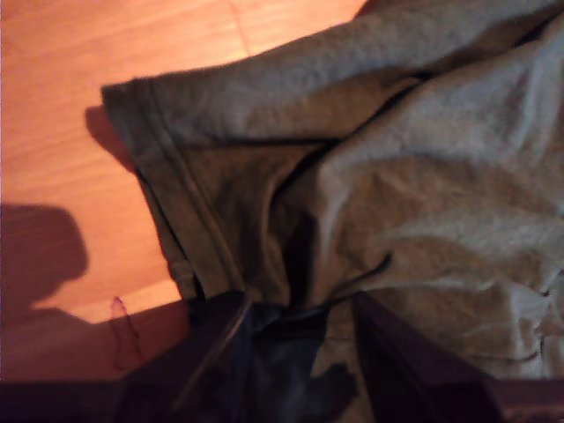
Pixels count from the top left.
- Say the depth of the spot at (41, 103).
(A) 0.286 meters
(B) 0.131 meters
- (B) 0.131 meters
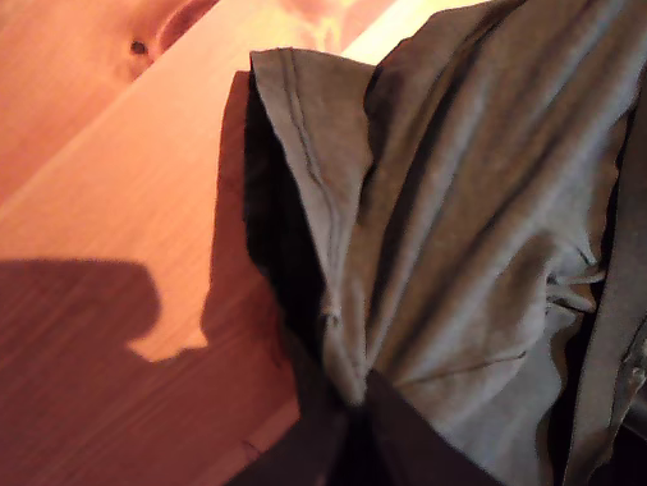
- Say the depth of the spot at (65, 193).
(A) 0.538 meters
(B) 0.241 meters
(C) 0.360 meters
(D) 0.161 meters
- (B) 0.241 meters
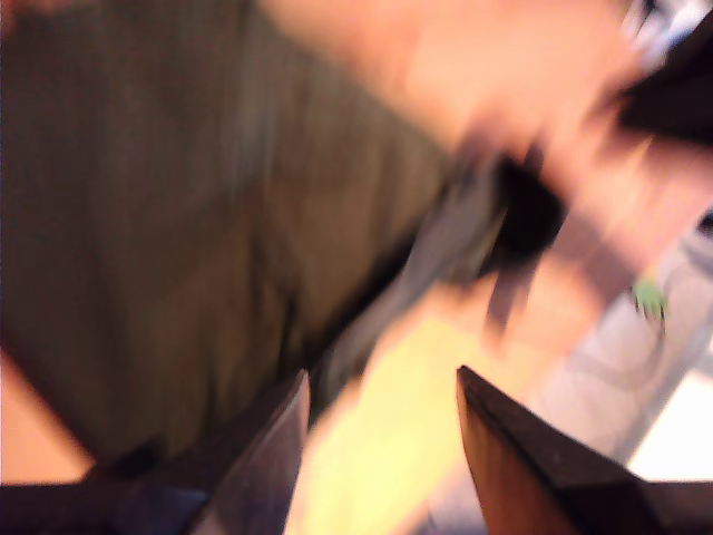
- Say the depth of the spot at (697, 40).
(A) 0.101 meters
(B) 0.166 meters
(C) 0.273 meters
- (C) 0.273 meters
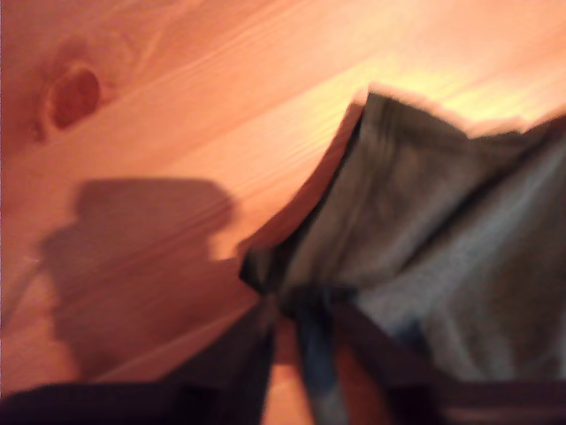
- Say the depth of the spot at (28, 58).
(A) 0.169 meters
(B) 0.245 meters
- (B) 0.245 meters
